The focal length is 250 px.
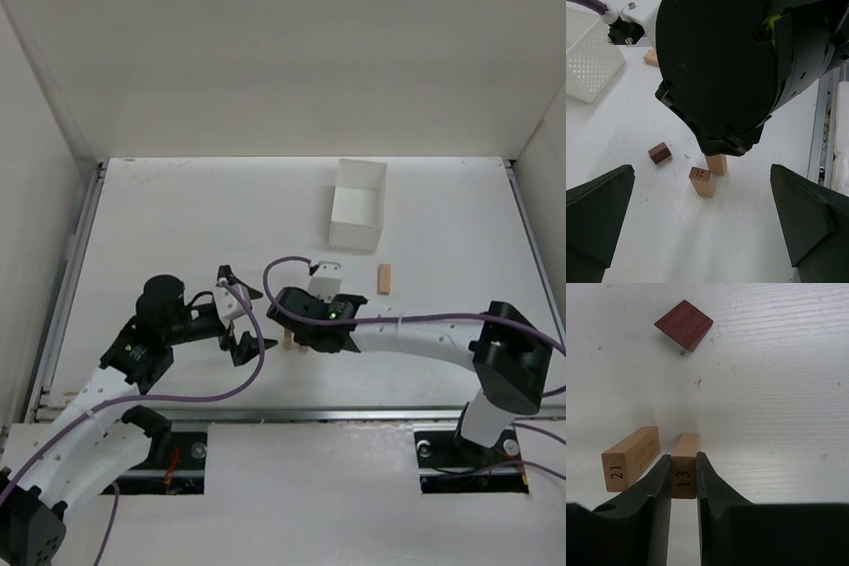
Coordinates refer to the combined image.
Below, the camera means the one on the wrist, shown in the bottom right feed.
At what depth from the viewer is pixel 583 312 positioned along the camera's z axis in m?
0.197

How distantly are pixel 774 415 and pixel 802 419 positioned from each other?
0.022m

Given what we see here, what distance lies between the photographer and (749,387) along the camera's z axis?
0.201m

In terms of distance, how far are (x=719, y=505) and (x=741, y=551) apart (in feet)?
0.141

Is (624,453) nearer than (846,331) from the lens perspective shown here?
Yes

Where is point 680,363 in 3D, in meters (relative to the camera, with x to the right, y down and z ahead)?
(-0.022, -0.049, 0.201)

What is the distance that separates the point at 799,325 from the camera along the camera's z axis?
18.9 cm

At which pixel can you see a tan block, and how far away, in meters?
(683, 480), 0.138 meters

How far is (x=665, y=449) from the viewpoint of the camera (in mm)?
216

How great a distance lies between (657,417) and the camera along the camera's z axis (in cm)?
21.1

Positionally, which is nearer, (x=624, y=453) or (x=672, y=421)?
(x=624, y=453)

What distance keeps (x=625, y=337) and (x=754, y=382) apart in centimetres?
11.1

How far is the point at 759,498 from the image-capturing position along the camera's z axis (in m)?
0.220

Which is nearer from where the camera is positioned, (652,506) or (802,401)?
(652,506)

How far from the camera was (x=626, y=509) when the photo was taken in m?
0.068

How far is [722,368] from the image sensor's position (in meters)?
0.199

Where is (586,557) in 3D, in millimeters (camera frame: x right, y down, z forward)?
(-18, 20, 36)

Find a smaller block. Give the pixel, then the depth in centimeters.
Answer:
(684,324), 17.9 centimeters
